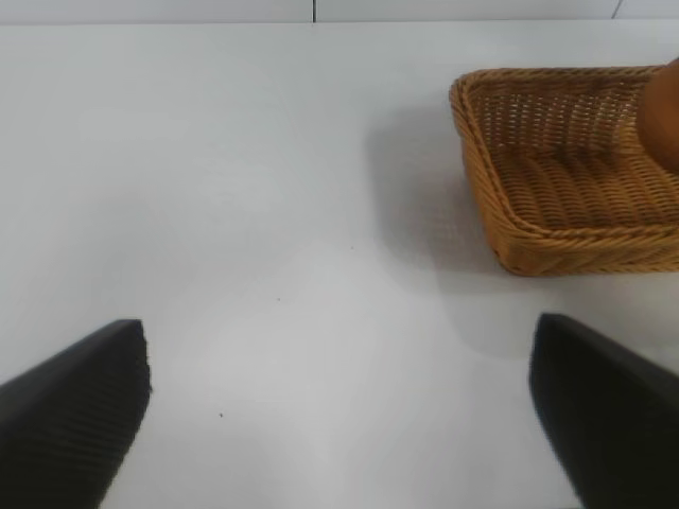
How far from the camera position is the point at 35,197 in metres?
0.479

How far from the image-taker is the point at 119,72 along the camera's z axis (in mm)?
595

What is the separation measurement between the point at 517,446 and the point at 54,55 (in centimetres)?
60.1

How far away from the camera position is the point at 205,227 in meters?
0.467

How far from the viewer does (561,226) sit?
1.535ft

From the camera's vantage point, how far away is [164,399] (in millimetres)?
371

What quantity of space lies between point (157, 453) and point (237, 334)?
0.308ft

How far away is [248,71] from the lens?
0.607 meters

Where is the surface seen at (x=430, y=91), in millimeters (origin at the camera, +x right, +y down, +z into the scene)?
(92, -162, 600)

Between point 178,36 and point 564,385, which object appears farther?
point 178,36

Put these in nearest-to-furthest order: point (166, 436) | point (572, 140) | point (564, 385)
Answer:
point (564, 385), point (166, 436), point (572, 140)

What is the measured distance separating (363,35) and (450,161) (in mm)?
229

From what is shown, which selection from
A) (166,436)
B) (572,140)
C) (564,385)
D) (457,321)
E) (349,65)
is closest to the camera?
(564,385)

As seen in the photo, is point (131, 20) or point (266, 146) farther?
point (131, 20)

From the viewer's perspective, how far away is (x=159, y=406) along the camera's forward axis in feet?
1.208

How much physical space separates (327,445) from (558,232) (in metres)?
0.207

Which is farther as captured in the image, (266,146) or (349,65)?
(349,65)

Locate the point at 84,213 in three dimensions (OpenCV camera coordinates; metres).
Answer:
(-0.223, -0.023, 0.470)

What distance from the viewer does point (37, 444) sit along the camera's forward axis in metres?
0.082

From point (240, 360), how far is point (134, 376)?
28.4 cm

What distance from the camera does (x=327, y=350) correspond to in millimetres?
400

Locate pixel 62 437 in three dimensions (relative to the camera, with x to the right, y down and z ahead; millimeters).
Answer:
(-46, 32, 90)

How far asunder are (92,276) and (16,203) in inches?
4.45
